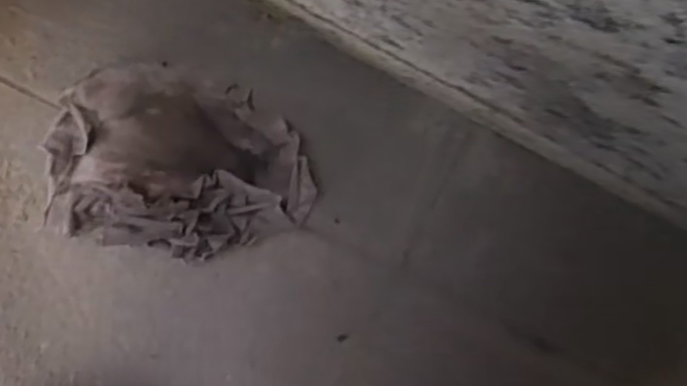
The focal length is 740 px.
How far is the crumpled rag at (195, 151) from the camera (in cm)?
47.2
